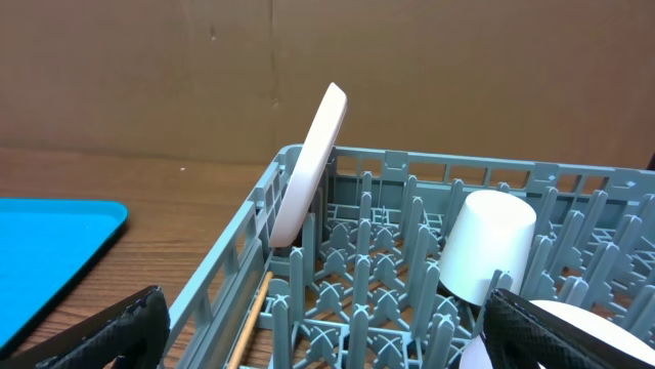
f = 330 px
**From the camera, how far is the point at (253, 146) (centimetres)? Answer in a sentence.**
Relative to the camera, the point at (253, 146) sits at a depth of 63.0 centimetres.

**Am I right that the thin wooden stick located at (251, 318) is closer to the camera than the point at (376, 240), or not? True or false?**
True

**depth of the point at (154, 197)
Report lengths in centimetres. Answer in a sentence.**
The depth of the point at (154, 197) is 51.5 centimetres.

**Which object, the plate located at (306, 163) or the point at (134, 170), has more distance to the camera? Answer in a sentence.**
For the plate located at (306, 163) versus the point at (134, 170), the deeper object is the point at (134, 170).

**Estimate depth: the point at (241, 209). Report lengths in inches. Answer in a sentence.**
The distance between the lens and the point at (241, 209) is 11.6 inches.

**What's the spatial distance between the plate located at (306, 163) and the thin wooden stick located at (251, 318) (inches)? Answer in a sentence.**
distance from the plate located at (306, 163) to the thin wooden stick located at (251, 318) is roughly 5.6 inches

